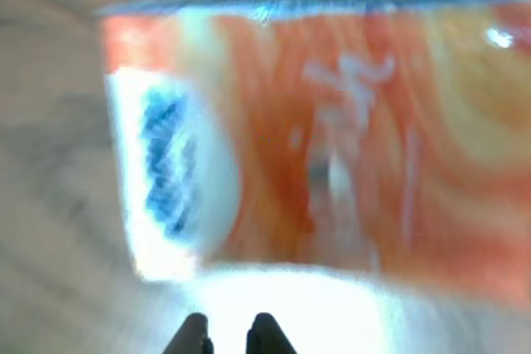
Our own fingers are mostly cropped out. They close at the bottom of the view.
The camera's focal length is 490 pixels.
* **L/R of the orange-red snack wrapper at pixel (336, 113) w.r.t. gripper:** right
